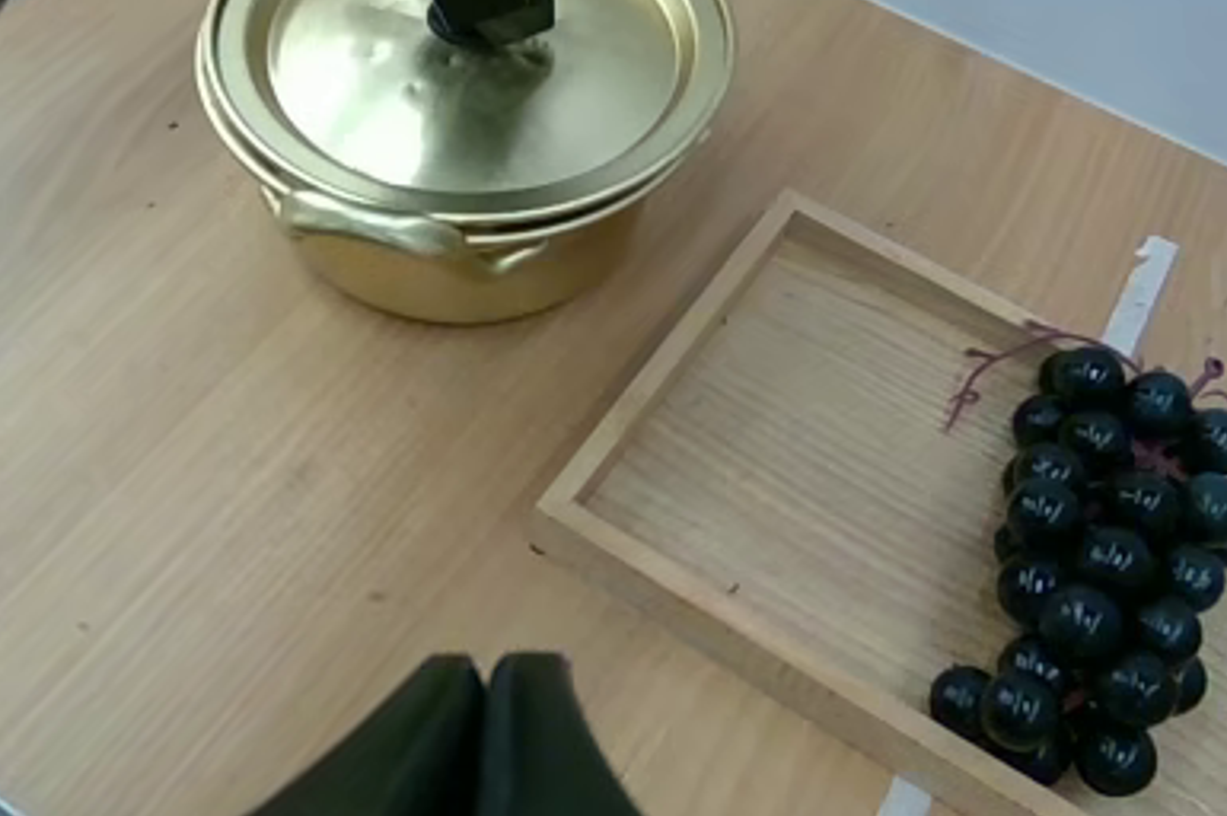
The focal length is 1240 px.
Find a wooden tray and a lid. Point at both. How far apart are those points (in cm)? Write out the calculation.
Wooden tray: at (776, 492), depth ≈ 39.0 cm
Lid: at (329, 84), depth ≈ 38.5 cm
Offset in the image plane ≈ 18.9 cm
Depth offset = 39.0 - 38.5 = 0.5 cm
Straight-line distance = √(offset in the image plane² + depth offset²) = √(18.9² + 0.5²) = 18.9 cm
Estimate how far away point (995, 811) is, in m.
0.334
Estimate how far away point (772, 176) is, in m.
0.480
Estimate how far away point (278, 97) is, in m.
0.384
